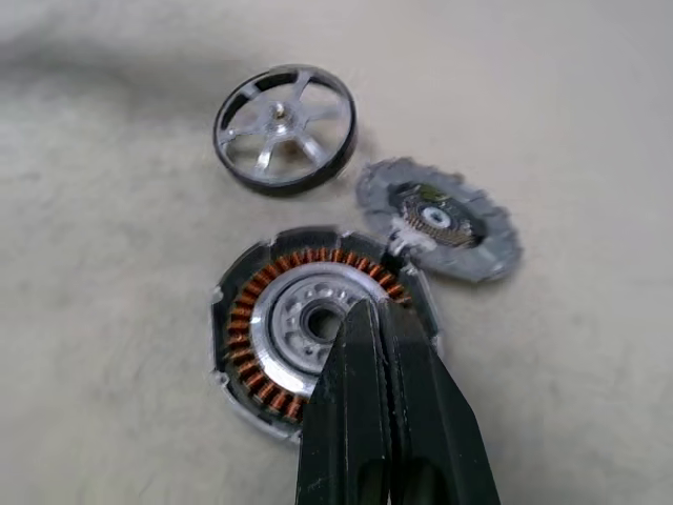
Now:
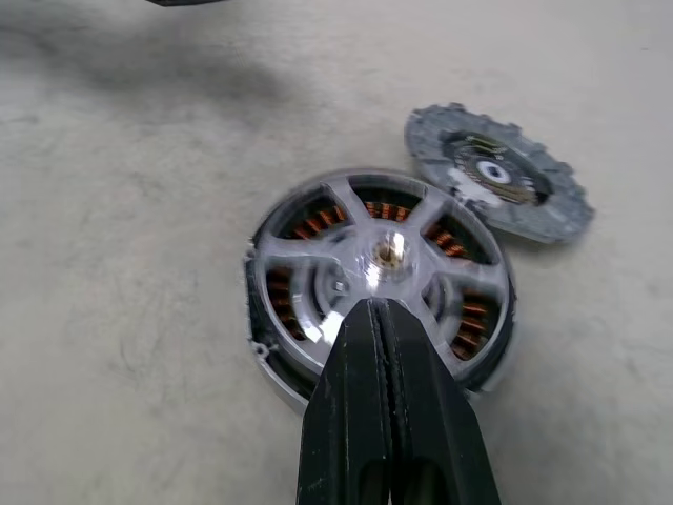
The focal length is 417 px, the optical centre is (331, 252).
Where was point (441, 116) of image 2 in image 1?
[390, 169]
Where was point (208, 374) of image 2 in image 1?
[175, 404]
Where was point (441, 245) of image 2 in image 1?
[384, 285]
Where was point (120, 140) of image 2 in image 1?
[104, 197]
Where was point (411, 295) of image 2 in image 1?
hidden
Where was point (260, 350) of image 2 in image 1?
[223, 379]
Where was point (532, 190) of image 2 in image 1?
[470, 233]
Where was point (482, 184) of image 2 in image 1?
[422, 230]
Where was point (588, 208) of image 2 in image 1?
[517, 248]
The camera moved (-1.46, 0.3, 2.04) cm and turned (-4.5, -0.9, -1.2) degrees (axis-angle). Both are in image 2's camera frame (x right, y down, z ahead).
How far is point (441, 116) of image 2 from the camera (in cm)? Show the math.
Match in image 1: (390, 169)
Lens distortion: small
Corrected for the turn = (390, 169) rotated by (4.5, 0.9, 1.2) degrees = (400, 135)
Parallax in x = 400 − 441 = -41 px
Pixels from centre = 400 − 331 = 69 px
Depth = (focal length × move right − pixels from centre × move ahead) / parallax = (417 × (-1.46) − 69 × 2.04) / (-41) = (-608.82 − 140.76) / (-41) = -749.58 / (-41) = 18.3 cm
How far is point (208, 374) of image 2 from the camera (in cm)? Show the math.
Match in image 1: (175, 404)
Lens distortion: small
Corrected for the turn = (175, 404) rotated by (4.5, 0.9, 1.2) degrees = (183, 364)
Parallax in x = 183 − 208 = -25 px
Pixels from centre = 183 − 331 = -148 px
Depth = (focal length × move right − pixels from centre × move ahead) / parallax = (417 × (-1.46) − (-148) × 2.04) / (-25) = (-608.82 − (-301.92)) / (-25) = -306.9 / (-25) = 12.3 cm
